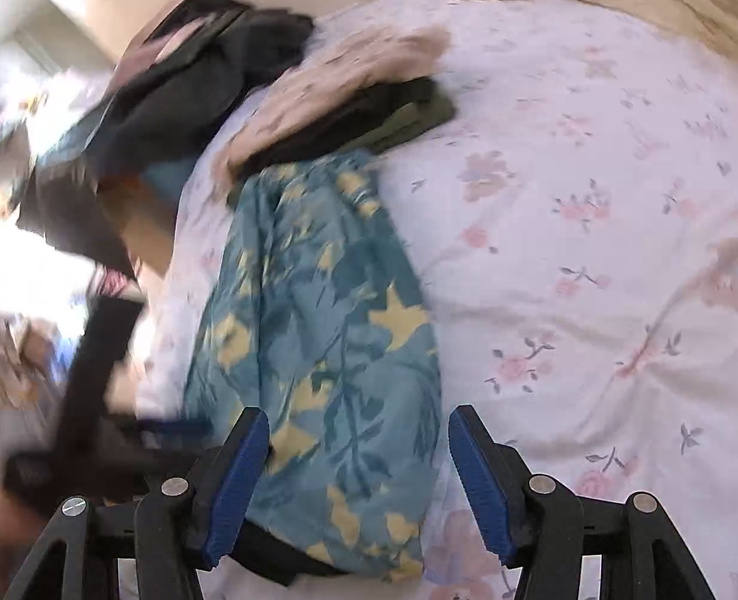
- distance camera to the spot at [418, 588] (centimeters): 16.8
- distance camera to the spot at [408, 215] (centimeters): 34.1
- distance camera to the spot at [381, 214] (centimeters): 31.5
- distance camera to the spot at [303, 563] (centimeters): 18.5
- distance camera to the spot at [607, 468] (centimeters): 16.2
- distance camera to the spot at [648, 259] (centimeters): 21.3
